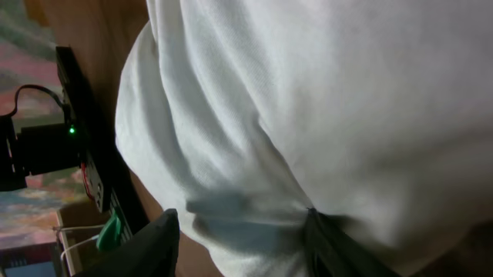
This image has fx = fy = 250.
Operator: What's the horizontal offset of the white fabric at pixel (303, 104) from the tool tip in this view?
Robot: 2 cm to the right
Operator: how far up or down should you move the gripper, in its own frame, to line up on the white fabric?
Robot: 5 cm up
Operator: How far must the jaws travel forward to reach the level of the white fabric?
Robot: 1 cm
